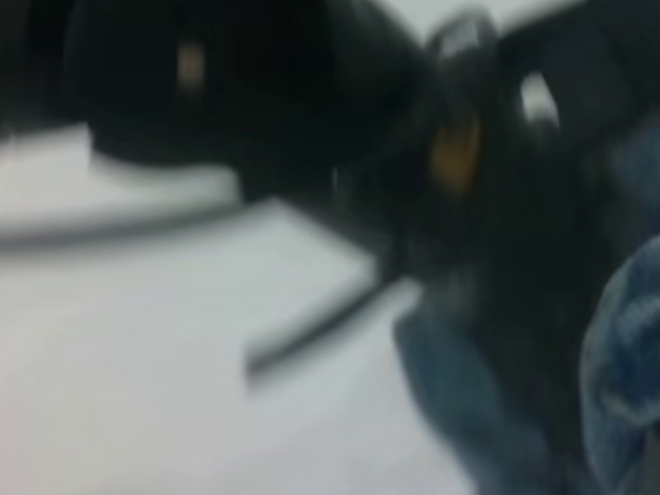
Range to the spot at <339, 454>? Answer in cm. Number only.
43.8
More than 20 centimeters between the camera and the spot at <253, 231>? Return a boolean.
true
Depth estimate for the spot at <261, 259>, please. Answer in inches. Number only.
20.1
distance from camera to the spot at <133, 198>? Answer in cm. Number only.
57.8
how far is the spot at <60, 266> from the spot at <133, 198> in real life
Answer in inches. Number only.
2.3
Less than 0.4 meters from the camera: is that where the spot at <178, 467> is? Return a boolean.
false
